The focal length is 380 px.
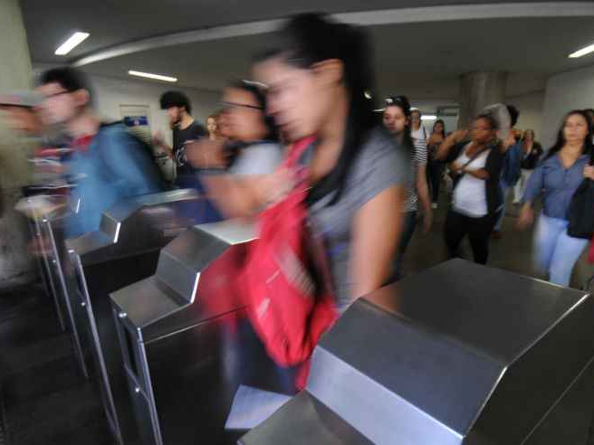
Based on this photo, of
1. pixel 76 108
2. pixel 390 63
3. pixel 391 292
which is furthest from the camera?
pixel 390 63

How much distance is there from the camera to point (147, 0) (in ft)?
16.0

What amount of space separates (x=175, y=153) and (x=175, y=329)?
243 centimetres

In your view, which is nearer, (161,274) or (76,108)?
(161,274)

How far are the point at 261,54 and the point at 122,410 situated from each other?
142 cm

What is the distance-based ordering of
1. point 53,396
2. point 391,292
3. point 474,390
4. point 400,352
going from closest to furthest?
point 474,390, point 400,352, point 391,292, point 53,396

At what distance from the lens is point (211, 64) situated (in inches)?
328

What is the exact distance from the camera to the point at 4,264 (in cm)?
324

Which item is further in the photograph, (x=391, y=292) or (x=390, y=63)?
(x=390, y=63)

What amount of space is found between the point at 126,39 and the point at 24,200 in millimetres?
5733

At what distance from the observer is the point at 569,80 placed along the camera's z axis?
782cm

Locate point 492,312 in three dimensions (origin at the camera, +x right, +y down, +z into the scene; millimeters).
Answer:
(273, 126, 513)

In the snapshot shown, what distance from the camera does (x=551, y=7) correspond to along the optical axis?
4.55m

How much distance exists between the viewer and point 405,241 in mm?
2008

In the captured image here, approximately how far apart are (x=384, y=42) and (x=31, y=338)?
6.03m

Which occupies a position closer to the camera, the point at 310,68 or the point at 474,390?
the point at 474,390

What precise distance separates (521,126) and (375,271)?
1386 cm

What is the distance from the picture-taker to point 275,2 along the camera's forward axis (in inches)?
190

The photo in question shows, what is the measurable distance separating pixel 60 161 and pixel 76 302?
2.10 ft

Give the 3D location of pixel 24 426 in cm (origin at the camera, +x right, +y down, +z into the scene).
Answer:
(-119, 90, 177)

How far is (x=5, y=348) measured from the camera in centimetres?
245

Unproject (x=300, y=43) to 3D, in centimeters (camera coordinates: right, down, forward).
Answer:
(1, -29, 63)

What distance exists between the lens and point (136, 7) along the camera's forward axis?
5.14m
